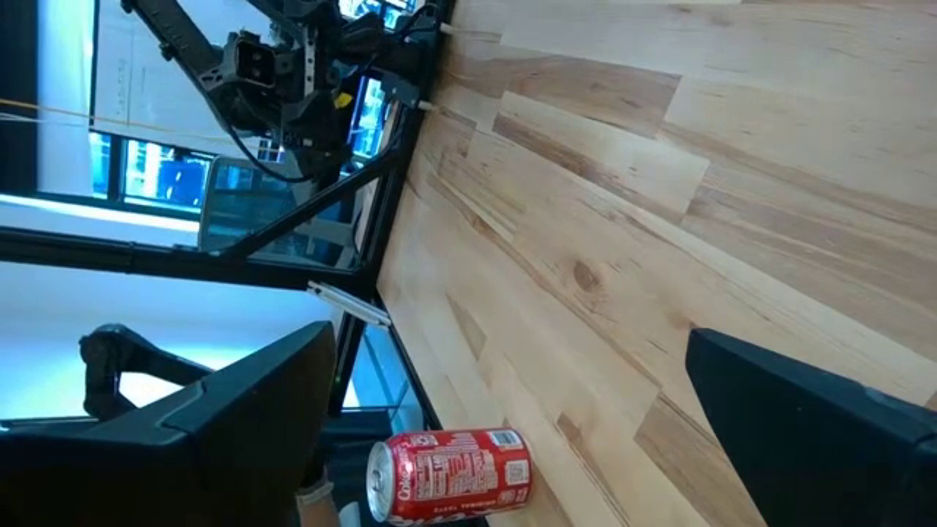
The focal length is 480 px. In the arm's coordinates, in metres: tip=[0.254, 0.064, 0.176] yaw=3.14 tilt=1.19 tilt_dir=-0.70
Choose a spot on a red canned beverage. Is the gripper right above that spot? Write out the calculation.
Red canned beverage: pixel (447, 476)
Spot straight below the gripper: (908, 369)
Offset right in the image ≈ -0.251 m
Offset up in the image ≈ -0.065 m
Image right, in the arm's axes = (cos(yaw), sin(yaw)) = (cos(3.14), sin(3.14)) = (-1.000, 0.002)
Image up, in the arm's axes = (-sin(yaw), cos(yaw)) = (-0.002, -1.000)
Move = offset right · image right + offset up · image up = -0.251 · (-1.000, 0.002) + (-0.065) · (-0.002, -1.000) = (0.251, 0.064) m
New position = tip + move = (0.254, 0.064) + (0.251, 0.064) = (0.505, 0.128) m
Length of the move = √(0.251² + 0.064²) = 0.259 m
Lined up (within 0.02 m)? 0.259 ≥ 0.02, so no
